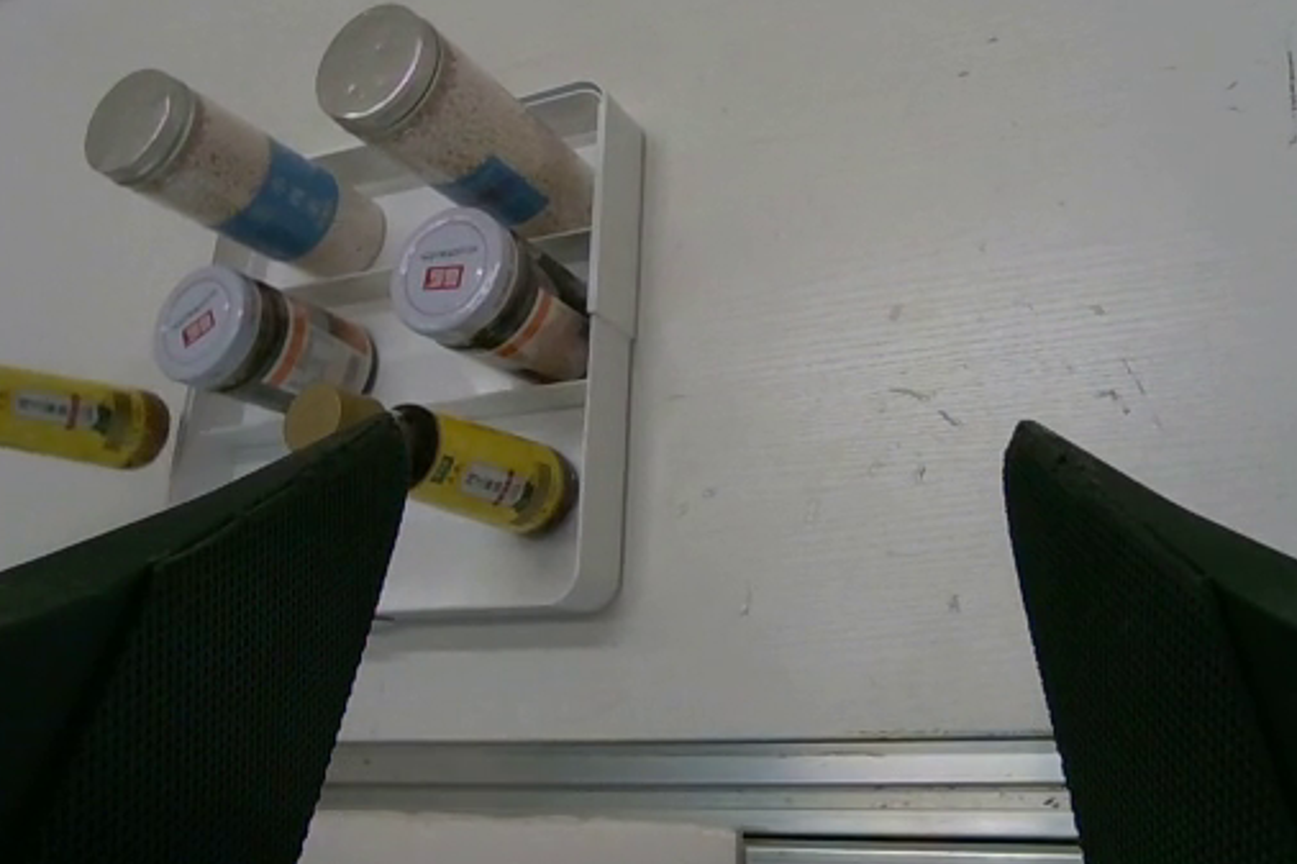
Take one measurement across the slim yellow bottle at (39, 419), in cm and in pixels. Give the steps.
Real span ≈ 4.0 cm
Edges: (34, 452), (48, 374)
Span in pixels = √((48 − 34)² + (452 − 374)²) = 79 px
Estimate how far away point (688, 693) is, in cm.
43.8
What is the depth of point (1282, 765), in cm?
7.3
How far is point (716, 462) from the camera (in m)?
0.470
